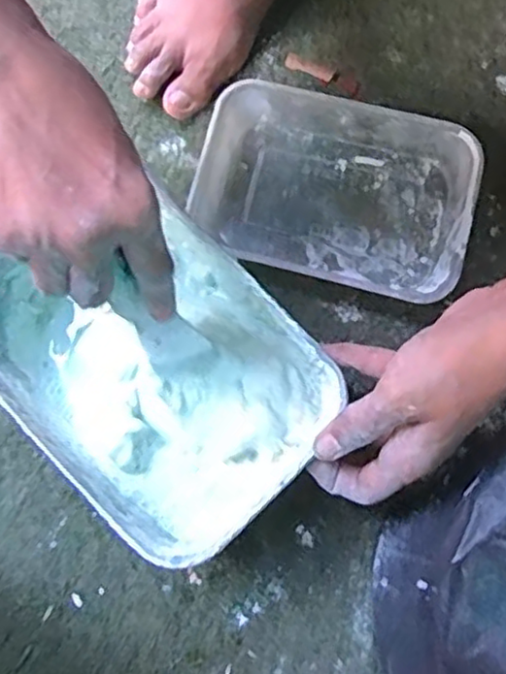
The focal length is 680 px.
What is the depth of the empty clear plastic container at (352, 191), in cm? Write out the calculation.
Endpoints: (199, 156), (472, 225)
True size: about 18.3 cm
Apparent size = sqrt((472 - 199)^2 + (225 - 156)^2) = 282 px
Depth = focal length * true size / apparent size = 680 * 18.3 / 282 = 44.1 cm
